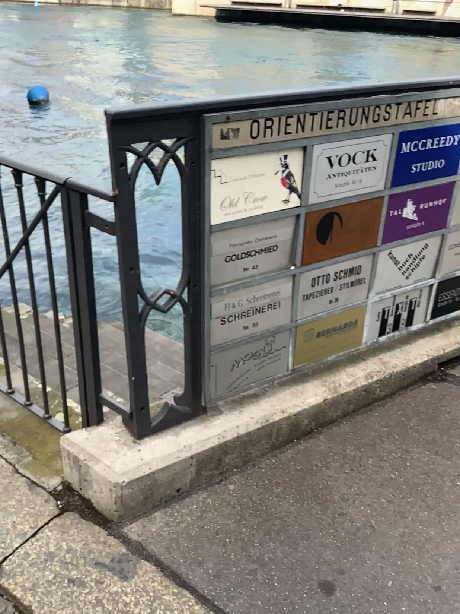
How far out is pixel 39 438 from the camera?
221cm

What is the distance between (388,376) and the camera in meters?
2.30

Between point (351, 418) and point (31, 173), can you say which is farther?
point (351, 418)

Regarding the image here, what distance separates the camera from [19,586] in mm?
1677

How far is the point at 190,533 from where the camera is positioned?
180cm

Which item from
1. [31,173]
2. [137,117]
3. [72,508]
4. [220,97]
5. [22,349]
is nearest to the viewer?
[137,117]

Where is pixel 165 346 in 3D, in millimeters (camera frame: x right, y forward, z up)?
(-436, 4005, -264)

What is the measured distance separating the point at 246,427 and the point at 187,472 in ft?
0.80

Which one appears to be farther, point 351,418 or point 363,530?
point 351,418

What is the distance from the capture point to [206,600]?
161 cm

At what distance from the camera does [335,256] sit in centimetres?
198

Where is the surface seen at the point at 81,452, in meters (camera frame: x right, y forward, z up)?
(-0.47, 1.90, -0.46)

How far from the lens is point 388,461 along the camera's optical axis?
206 cm

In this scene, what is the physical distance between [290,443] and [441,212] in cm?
99

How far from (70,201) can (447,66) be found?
50.1 inches

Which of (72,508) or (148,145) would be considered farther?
(72,508)

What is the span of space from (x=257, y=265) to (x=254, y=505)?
2.50 feet

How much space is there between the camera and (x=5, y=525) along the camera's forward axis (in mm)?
1841

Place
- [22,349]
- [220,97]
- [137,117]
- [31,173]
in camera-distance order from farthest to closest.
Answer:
[22,349] → [31,173] → [220,97] → [137,117]

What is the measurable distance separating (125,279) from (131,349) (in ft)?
0.78

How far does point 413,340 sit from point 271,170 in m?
1.08

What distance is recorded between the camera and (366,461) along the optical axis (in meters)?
2.06

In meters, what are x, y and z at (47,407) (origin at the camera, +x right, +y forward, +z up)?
(-0.73, 2.38, -0.40)
